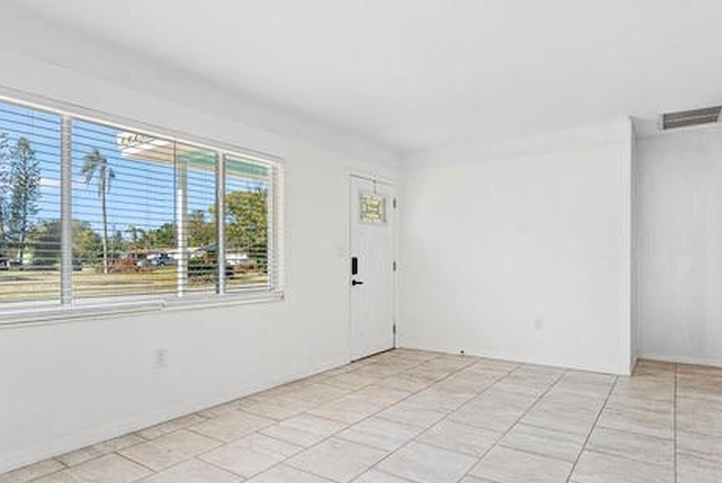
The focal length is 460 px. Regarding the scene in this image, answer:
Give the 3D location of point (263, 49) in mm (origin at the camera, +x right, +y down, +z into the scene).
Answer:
(-649, -1282, 3150)

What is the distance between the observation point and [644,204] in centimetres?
545

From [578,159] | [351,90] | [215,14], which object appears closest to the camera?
[215,14]

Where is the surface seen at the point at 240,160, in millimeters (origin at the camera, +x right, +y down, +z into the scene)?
(-1064, -708, 4125)

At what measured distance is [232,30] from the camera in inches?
114

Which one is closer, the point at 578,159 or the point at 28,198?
the point at 28,198

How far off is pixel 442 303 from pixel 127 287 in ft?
12.4

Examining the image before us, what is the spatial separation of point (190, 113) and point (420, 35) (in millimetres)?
1877

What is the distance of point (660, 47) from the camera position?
3104mm

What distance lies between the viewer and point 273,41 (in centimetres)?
304

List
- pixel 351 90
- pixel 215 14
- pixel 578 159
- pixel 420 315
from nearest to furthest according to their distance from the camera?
pixel 215 14
pixel 351 90
pixel 578 159
pixel 420 315

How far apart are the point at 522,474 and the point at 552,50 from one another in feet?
8.82

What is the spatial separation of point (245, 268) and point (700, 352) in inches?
198

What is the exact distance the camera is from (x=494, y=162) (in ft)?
18.2

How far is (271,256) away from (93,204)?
5.34 feet

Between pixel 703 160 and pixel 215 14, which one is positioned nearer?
pixel 215 14

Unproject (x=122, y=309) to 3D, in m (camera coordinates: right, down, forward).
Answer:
(-1.63, 0.47, 3.18)

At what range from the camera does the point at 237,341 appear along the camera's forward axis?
395cm

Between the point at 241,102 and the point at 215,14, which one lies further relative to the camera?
the point at 241,102

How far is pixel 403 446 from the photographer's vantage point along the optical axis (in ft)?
9.60

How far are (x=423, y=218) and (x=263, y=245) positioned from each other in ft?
8.17

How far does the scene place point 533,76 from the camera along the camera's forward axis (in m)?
3.59

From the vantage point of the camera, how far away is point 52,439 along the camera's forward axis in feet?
9.06
